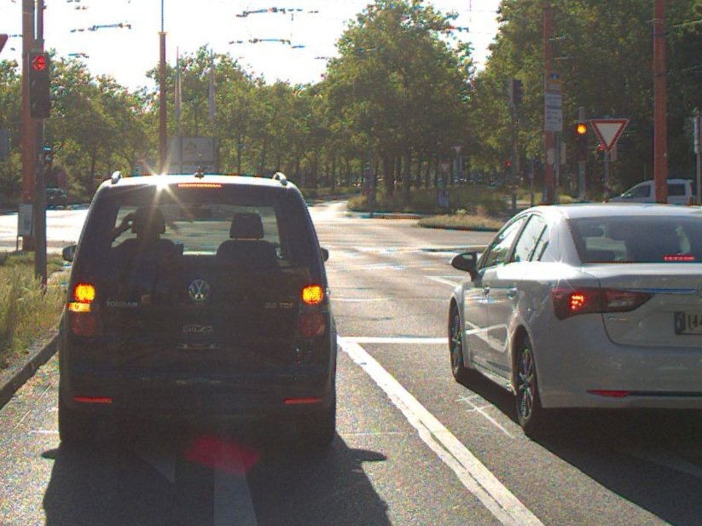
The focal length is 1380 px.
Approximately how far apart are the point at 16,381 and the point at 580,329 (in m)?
4.34

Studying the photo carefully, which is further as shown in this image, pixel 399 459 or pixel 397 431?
pixel 397 431

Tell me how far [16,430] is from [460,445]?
2.84 m

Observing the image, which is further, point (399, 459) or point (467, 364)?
point (467, 364)

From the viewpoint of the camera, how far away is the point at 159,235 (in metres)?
8.02

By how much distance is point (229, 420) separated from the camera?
29.0 feet

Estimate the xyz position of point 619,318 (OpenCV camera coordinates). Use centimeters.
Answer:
(160, 31, 848)

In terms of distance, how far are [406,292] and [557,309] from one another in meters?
13.5

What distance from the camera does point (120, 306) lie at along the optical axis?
795 centimetres

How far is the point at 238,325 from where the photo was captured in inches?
316

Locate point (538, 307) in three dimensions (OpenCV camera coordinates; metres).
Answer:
(1.21, 0.27, 9.15)

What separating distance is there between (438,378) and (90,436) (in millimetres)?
4280

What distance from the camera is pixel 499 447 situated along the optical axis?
8642mm

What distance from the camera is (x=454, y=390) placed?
11.1 m

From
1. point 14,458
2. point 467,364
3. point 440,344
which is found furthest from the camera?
point 440,344

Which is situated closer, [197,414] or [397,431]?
[197,414]

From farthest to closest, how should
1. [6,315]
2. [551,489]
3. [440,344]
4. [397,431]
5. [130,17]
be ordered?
[130,17]
[440,344]
[6,315]
[397,431]
[551,489]

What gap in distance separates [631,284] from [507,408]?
6.78ft

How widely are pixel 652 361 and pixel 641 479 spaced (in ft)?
2.55

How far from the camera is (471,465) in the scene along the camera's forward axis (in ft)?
26.4

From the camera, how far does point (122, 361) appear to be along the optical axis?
26.1 feet

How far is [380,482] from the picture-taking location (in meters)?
7.60

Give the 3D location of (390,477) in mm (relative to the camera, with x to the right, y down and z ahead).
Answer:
(212, 1147, 7867)
